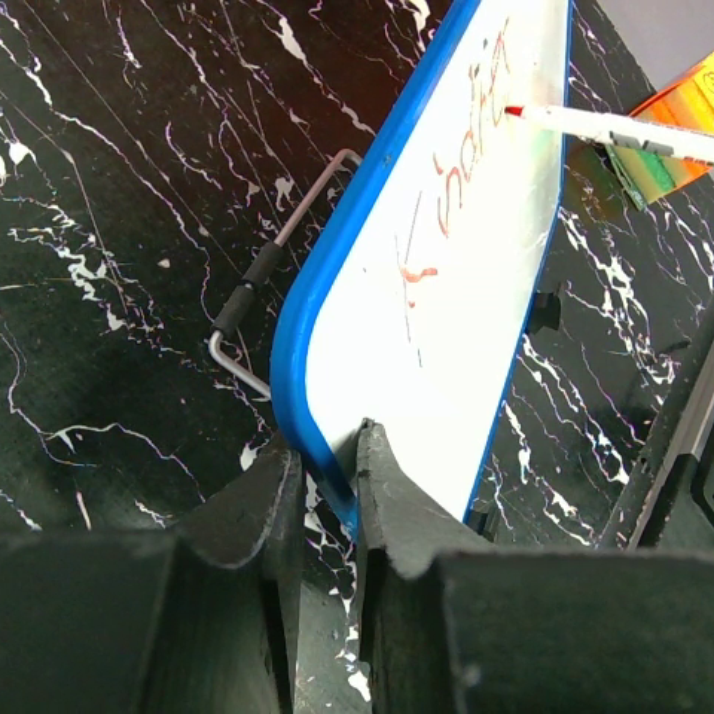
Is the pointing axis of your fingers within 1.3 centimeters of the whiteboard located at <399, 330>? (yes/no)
no
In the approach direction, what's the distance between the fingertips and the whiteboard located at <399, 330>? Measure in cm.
2.2 centimeters
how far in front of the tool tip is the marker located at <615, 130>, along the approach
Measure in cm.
11.8 centimeters
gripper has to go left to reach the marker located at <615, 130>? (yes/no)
no
